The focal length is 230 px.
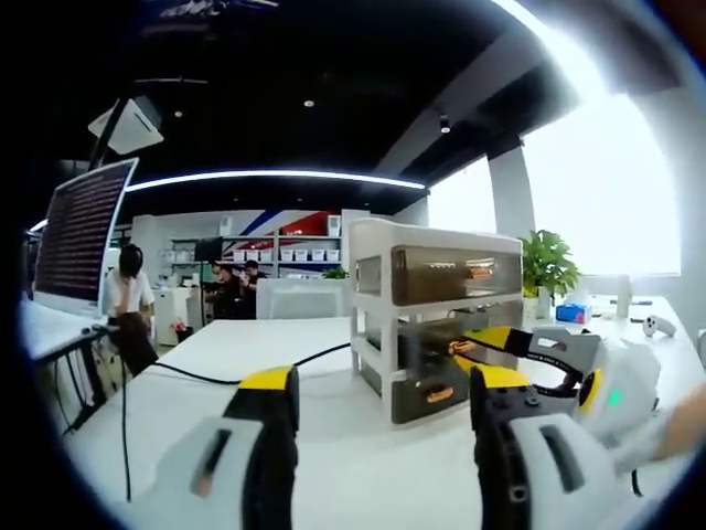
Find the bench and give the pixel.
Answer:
(277, 364)

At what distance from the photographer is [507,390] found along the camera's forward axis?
0.076 meters

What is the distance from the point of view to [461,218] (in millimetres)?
3411

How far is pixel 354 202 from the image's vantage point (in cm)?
544.4

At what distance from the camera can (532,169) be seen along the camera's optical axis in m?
2.041

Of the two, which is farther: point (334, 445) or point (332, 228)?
point (332, 228)

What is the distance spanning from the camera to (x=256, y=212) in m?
4.735

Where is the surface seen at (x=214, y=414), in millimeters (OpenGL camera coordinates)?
(-208, -184, -203)

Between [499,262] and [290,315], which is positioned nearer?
[499,262]

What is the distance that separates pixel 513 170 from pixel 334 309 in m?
2.662

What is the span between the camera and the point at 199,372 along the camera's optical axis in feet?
1.012

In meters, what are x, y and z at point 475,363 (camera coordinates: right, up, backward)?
(0.089, -0.081, -0.182)

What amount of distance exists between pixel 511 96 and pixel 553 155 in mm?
771

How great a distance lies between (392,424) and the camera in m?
0.225

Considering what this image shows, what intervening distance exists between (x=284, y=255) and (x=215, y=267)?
173.4 centimetres

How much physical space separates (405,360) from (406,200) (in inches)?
206.99

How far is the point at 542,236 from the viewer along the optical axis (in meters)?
0.744

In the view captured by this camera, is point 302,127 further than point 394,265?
Yes
